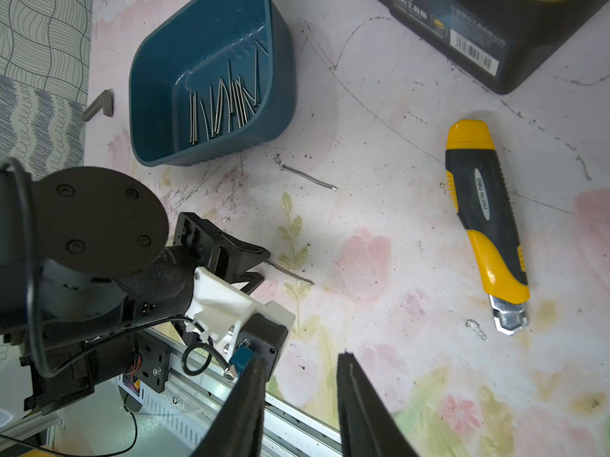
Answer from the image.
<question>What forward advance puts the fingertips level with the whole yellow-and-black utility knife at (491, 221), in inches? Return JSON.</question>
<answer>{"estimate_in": 4.3}</answer>
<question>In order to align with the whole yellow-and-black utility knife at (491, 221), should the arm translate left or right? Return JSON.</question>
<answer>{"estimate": "right"}</answer>
